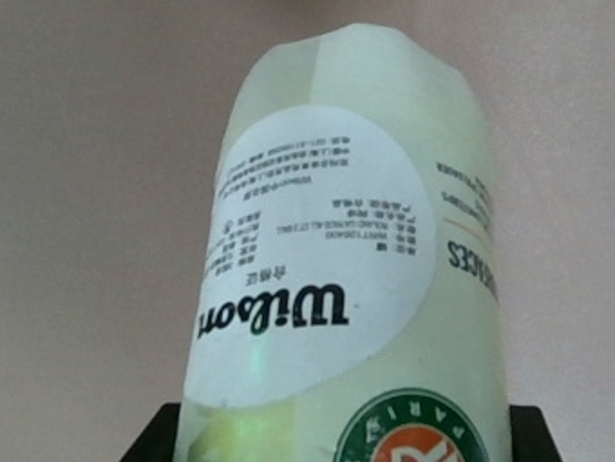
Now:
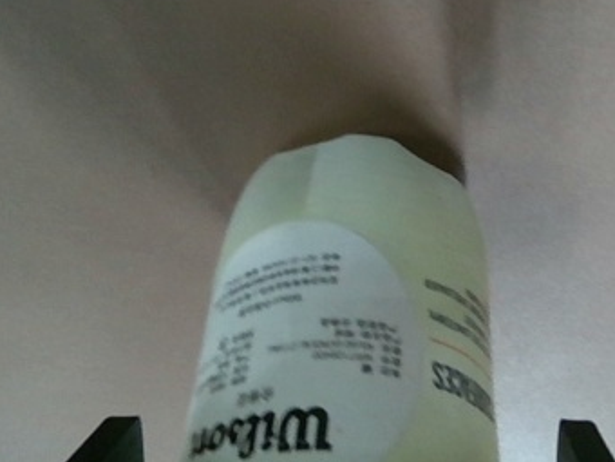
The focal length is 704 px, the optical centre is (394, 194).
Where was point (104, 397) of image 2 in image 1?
[100, 426]
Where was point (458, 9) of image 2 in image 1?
hidden
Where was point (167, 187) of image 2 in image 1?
[152, 219]
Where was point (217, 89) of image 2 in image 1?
[183, 145]
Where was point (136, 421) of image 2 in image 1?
on the gripper
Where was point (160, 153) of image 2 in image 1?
[147, 193]
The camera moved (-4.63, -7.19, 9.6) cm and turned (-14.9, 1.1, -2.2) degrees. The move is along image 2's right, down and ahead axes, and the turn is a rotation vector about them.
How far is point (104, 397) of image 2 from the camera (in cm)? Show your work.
Match in image 1: (100, 426)
Lens distortion: small
Corrected for the turn = (100, 426) rotated by (14.9, -1.1, 2.2) degrees = (93, 225)
Shift in y = 225 - 397 = -172 px
Pixels from centre = 225 - 194 = 31 px
Depth = (focal length × move down - pixels from centre × move ahead) / shift = (704 × (-7.19) - 31 × 9.6) / (-172) = (-5061.76 - 297.6) / (-172) = -5359.36 / (-172) = 31.2 cm
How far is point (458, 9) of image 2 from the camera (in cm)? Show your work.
Match in image 1: hidden, so can't triangulate
Depth by eye ≈ 16.4 cm
